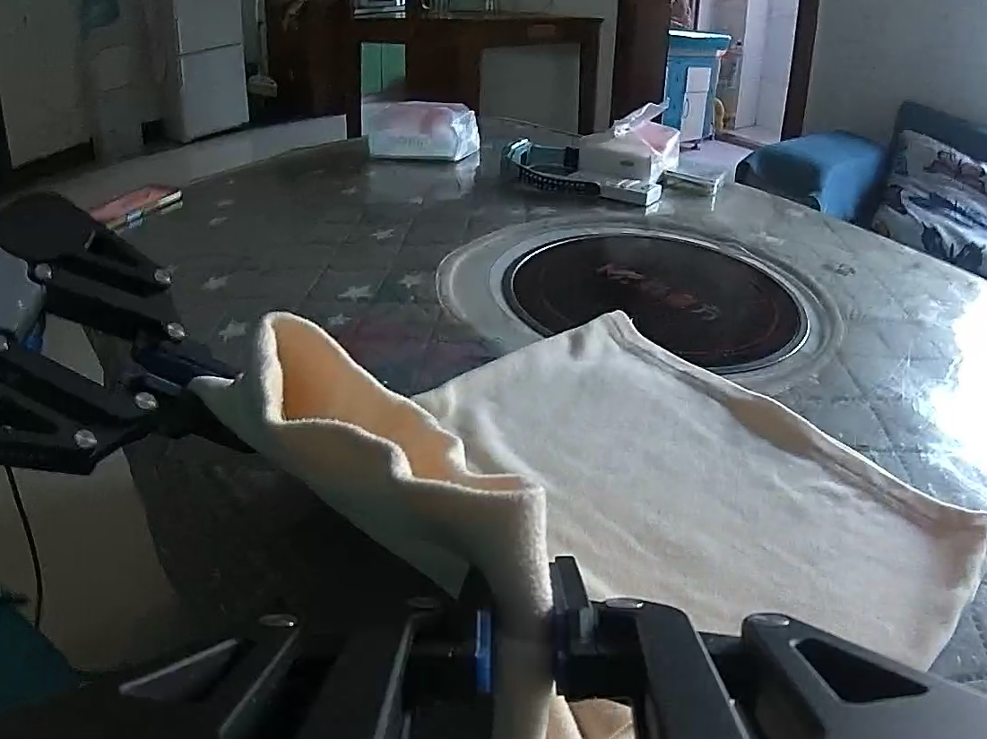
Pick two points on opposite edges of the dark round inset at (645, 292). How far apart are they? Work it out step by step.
Physical size ≈ 24.6 cm
Edges: (512, 264), (807, 327)
Size in the image = √((807 − 512)² + (327 − 264)²) = 302 px
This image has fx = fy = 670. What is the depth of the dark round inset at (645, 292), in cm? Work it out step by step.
Depth = focal length × physical size ÷ size in the image = 670 × 24.6 ÷ 302 = 54.6 cm
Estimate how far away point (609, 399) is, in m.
0.38
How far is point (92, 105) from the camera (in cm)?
359.0
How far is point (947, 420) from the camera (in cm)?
38.0
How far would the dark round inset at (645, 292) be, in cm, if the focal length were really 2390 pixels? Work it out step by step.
Depth = focal length × physical size ÷ size in the image = 2390 × 24.6 ÷ 302 = 194.7 cm
